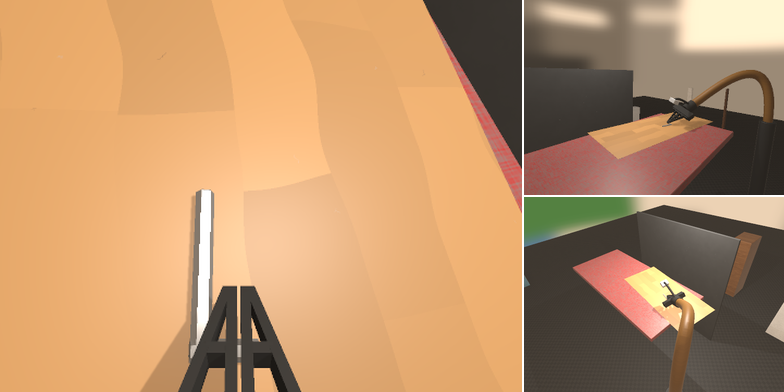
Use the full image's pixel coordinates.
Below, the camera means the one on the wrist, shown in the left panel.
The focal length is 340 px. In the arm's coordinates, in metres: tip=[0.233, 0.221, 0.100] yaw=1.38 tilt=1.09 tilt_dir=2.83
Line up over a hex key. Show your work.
Hex key: at (203, 270)
Spot straight below the gripper: (230, 295)
Gap right in the picture ≈ -0.012 m
Gap up in the picture ≈ 0.008 m
Picture right, in the arm's axes = (cos(yaw), sin(yaw)) = (cos(1.38), sin(1.38)) = (0.190, 0.982)
Picture up, in the arm's axes = (-sin(yaw), cos(yaw)) = (-0.982, 0.190)
Move = gap right × picture right + gap up × picture up = -0.012 × (0.190, 0.982) + 0.008 × (-0.982, 0.190) = (-0.010, -0.010) m
Target = tip + move = (0.233, 0.221) + (-0.010, -0.010) = (0.223, 0.211) m
Distance to move = √((-0.010)² + (-0.010)²) = 0.014 m
Lined up already (within 0.02 m)? 0.014 < 0.02, so yes
